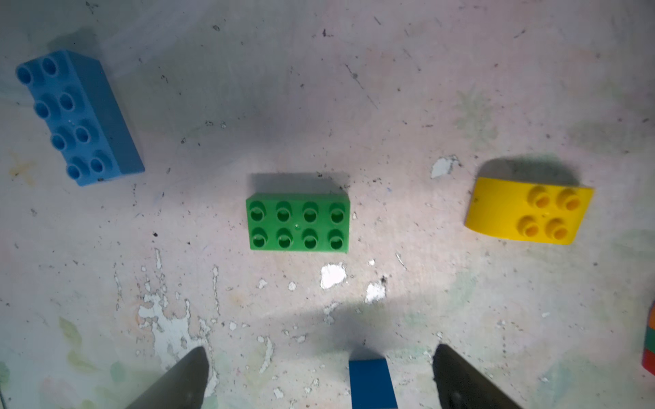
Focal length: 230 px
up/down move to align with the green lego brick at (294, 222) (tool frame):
Up: 2.1 centimeters.
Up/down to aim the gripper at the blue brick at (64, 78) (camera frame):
Up.
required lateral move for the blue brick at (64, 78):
Left.
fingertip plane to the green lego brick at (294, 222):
6.5 centimeters.
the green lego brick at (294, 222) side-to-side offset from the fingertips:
Left: 1.6 centimeters.
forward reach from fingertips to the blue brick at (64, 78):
8.3 centimeters.
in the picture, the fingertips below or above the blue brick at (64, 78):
Below.
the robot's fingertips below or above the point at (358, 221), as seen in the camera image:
Below.
